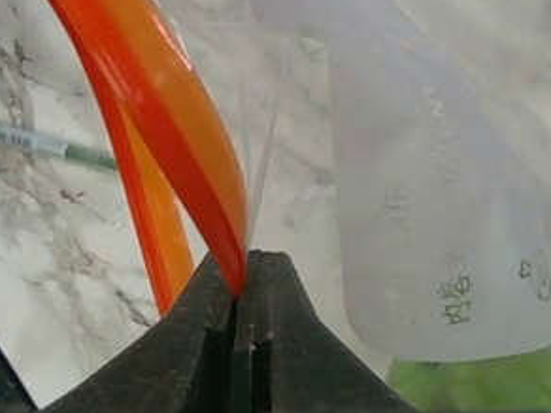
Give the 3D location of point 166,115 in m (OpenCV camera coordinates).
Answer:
(-0.014, -0.012, 0.108)

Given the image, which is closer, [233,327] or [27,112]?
[233,327]

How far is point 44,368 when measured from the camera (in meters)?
0.385

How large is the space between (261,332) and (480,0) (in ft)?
0.859

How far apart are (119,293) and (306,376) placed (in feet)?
0.975

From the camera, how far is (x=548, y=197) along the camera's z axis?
30.6 centimetres

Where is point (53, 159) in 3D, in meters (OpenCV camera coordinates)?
(-0.109, -0.024, 0.405)

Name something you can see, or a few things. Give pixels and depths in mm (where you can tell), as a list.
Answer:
- thin green pen-like stick [27, 142]: 413 mm
- green fruit [534, 366]
- orange-red zipper [121, 25]: 106 mm
- clear zip-top bag [534, 82]

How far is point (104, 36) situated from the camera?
4.17 inches

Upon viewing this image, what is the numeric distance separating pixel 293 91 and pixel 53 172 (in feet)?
0.427

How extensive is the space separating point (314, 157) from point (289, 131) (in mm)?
17

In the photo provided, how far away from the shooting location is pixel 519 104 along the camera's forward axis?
315 mm

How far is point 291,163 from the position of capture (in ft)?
1.153

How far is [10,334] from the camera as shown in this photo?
397 millimetres

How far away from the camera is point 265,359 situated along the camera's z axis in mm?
93

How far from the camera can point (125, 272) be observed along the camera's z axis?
376 millimetres
